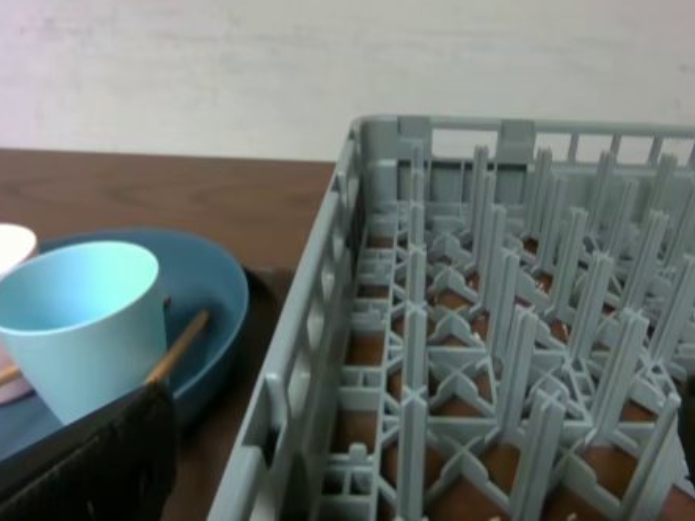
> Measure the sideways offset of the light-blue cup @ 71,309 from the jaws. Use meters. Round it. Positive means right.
-0.19
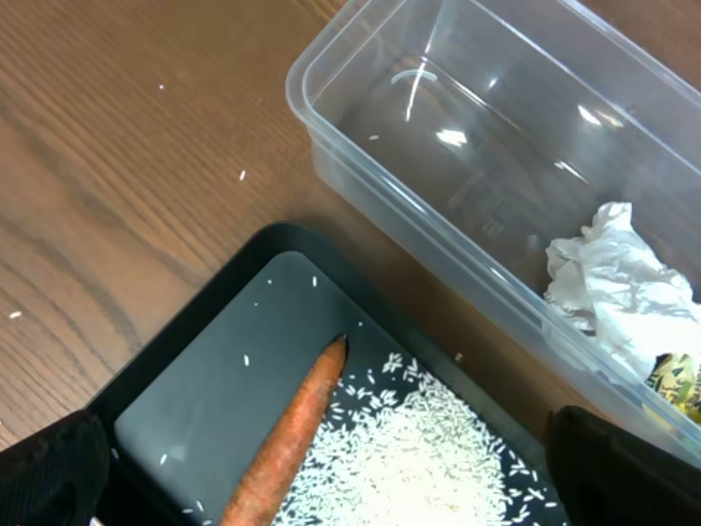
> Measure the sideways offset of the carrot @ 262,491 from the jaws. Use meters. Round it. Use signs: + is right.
-0.03
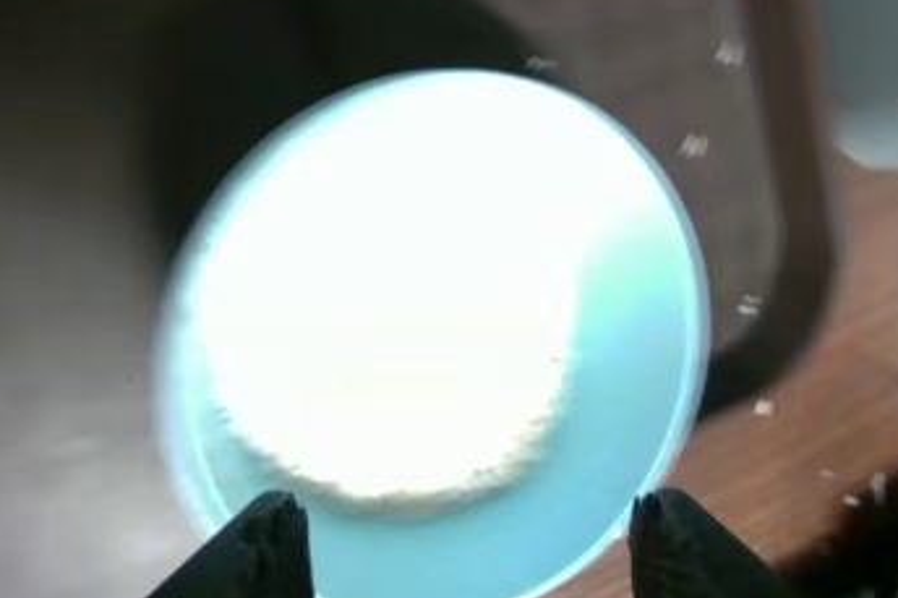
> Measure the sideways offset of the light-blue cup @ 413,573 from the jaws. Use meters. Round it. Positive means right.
-0.01
